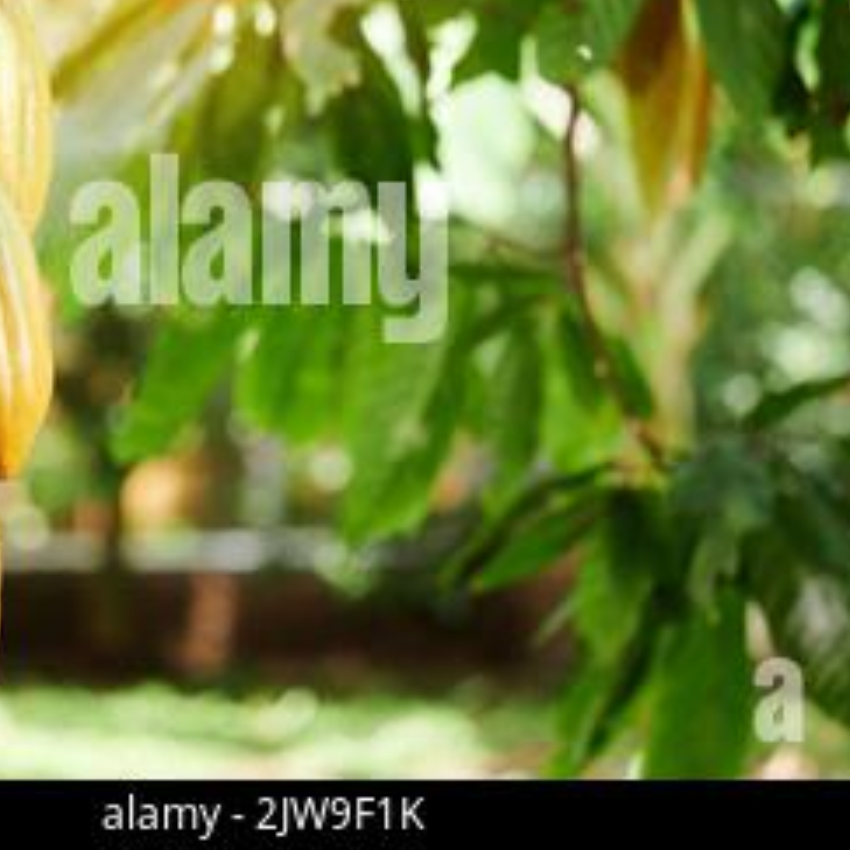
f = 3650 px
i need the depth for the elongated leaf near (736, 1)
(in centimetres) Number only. 263.7
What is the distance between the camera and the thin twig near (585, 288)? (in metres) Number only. 2.869
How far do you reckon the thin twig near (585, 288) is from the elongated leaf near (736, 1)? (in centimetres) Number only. 32.3
